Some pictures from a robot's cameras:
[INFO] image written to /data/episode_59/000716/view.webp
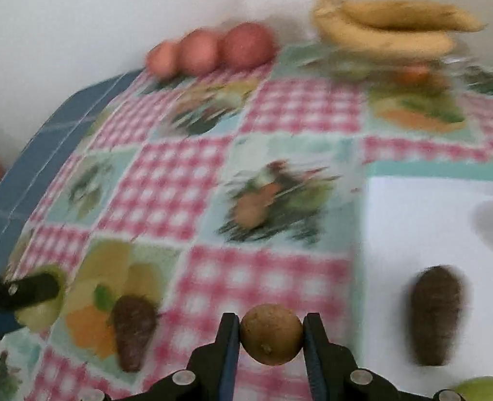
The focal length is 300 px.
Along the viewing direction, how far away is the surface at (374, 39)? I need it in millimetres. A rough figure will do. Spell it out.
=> two hundred sixty-three millimetres
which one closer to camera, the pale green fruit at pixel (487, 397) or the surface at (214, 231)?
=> the pale green fruit at pixel (487, 397)
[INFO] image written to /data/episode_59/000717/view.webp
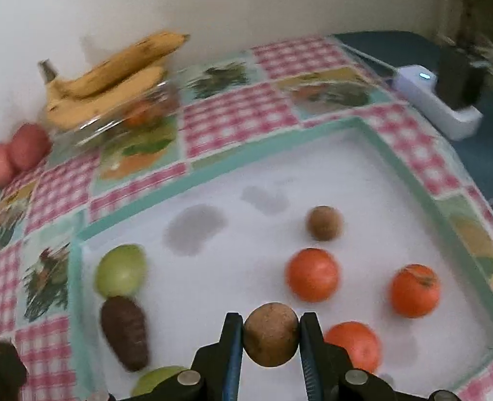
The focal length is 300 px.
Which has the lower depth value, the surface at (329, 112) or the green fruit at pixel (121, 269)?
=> the green fruit at pixel (121, 269)
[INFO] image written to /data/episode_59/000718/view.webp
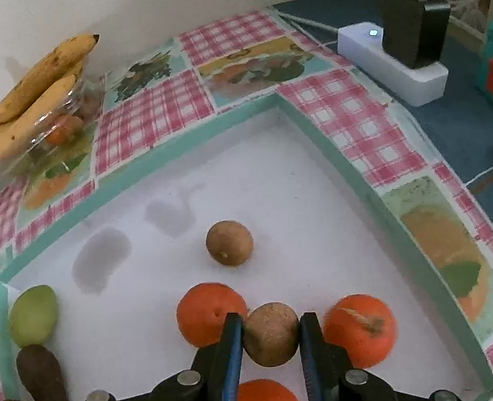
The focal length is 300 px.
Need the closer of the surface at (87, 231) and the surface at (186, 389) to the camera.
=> the surface at (186, 389)
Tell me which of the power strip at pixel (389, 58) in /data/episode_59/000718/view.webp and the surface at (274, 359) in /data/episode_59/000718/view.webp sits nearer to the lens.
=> the surface at (274, 359) in /data/episode_59/000718/view.webp
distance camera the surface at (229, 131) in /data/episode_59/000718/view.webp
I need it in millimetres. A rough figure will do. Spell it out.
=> two hundred eighteen millimetres
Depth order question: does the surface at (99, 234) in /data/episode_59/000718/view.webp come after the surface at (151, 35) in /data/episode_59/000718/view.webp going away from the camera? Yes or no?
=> no
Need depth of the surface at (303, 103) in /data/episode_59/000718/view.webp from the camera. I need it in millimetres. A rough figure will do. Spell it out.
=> two hundred thirty-three millimetres
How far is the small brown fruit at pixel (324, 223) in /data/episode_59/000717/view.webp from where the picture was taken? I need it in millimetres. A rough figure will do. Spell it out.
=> two hundred eight millimetres
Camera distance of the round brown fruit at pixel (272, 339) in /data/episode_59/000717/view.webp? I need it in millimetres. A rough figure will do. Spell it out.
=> one hundred four millimetres
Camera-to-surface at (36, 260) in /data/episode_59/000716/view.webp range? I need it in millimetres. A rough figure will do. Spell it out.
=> two hundred eighty-seven millimetres
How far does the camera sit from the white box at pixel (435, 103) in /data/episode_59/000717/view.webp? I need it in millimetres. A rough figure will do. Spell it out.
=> two hundred seventy-one millimetres
